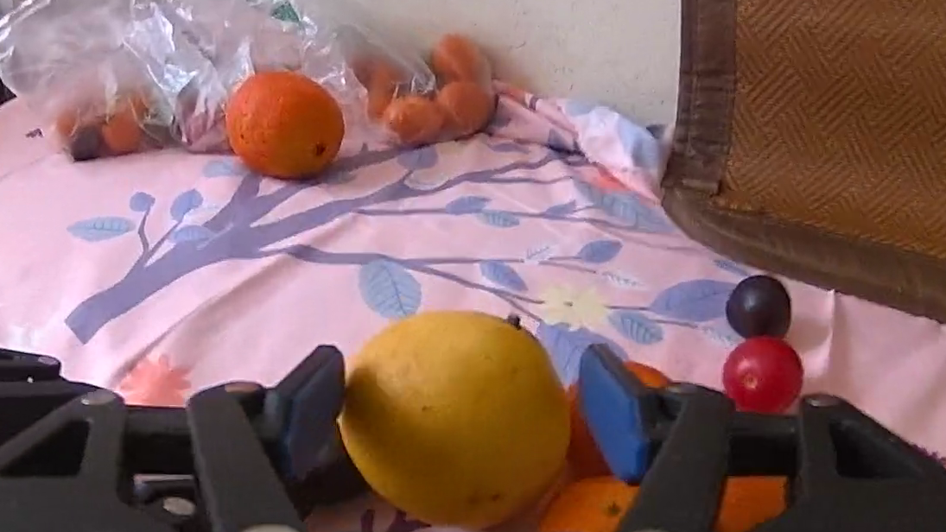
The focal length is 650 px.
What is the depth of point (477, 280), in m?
0.281
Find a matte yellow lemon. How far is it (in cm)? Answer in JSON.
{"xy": [456, 414], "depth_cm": 13.1}
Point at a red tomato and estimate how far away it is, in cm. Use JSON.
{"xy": [764, 375], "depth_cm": 19.4}
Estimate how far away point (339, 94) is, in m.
0.375
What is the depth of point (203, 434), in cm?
7.7
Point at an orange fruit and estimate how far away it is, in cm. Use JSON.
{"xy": [283, 125], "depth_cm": 34.7}
